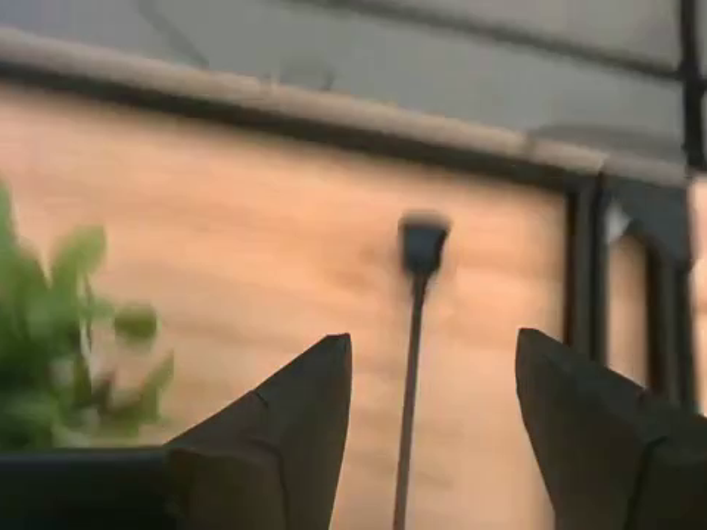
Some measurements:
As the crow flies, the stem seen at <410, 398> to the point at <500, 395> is five centimetres.
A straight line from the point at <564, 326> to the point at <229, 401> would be twenty centimetres long.
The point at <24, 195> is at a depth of thirty centimetres.
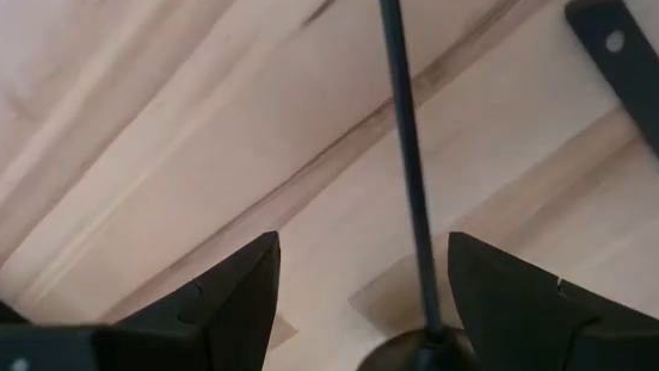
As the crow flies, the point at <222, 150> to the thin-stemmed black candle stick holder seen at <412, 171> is seven centimetres.
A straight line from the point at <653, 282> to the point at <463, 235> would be ten centimetres long.
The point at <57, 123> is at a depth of fifteen centimetres.
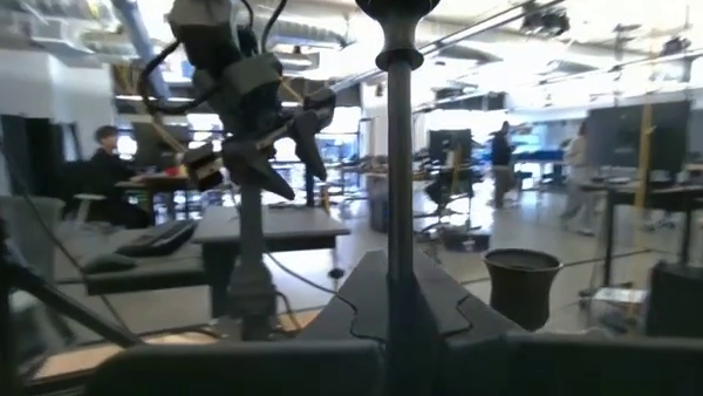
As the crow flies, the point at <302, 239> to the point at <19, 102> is five hundred three centimetres.
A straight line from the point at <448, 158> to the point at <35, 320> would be four hundred forty-eight centimetres long.
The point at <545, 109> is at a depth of five hundred thirty centimetres.
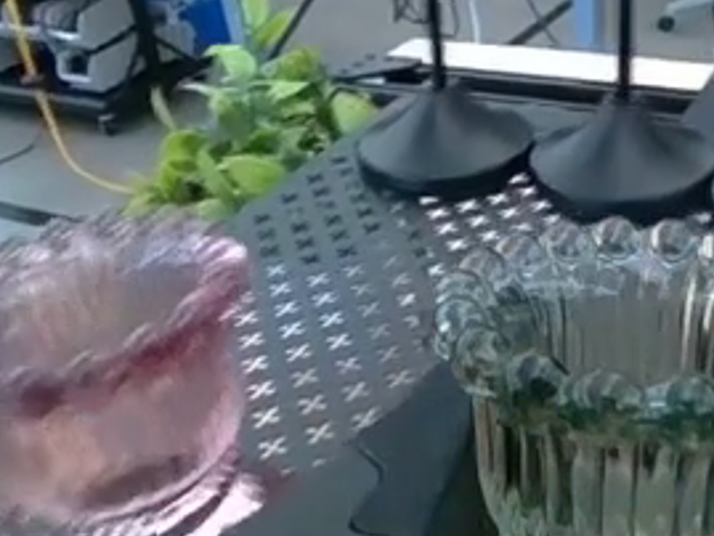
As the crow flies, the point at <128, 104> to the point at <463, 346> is three hundred twenty-two centimetres.
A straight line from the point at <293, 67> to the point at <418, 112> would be fourteen centimetres long.
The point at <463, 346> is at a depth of eight centimetres.
